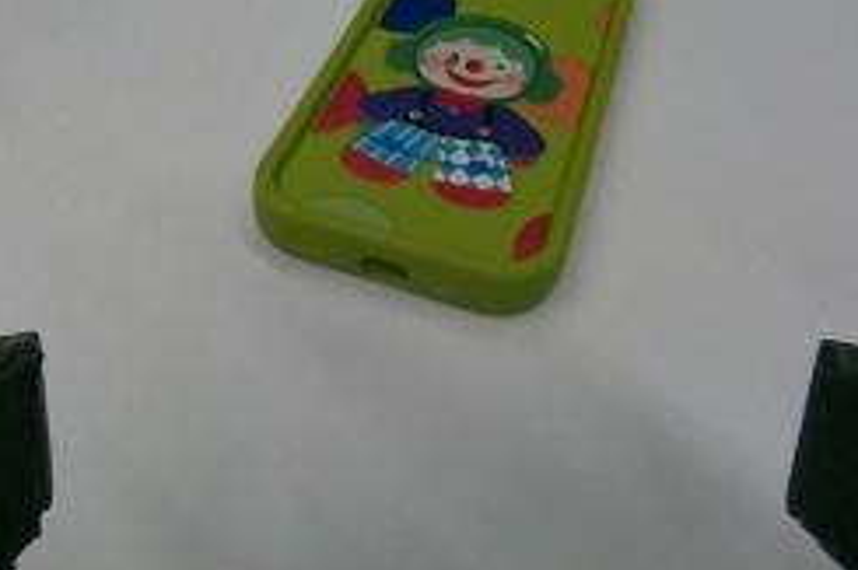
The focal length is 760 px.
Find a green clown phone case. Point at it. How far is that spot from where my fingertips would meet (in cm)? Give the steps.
Where the fingertips would meet: at (403, 359), depth ~ 11.2 cm
Green clown phone case: at (421, 169), depth ~ 18.6 cm
Ahead = object depth - fingertip depth = 18.6 - 11.2 = 7.4 cm
Right of the fingertips ~ 1.1 cm
Down from the fingertips ~ -4.1 cm
Total distance = sqrt(ahead**2 + right**2 + down**2) = sqrt(7.4**2 + 1.1**2 + (-4.1)**2) = 8.5 cm
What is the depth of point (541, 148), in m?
0.191
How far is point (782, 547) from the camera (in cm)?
14.1
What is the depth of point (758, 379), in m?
0.163
